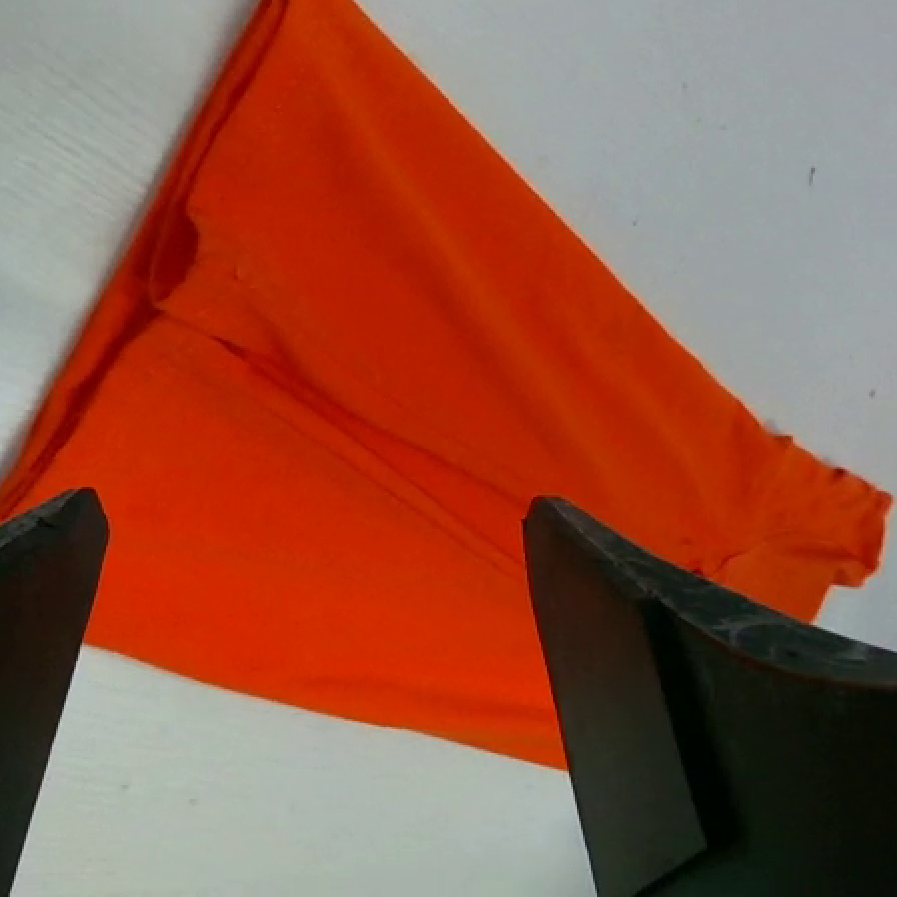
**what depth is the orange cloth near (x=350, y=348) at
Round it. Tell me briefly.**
Its depth is about 11 in.

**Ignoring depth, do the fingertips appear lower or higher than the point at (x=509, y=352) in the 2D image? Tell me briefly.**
In the 2D image, the fingertips appear lower than the point at (x=509, y=352).

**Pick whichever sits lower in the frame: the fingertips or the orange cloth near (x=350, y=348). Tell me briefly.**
The fingertips are lower in the frame.

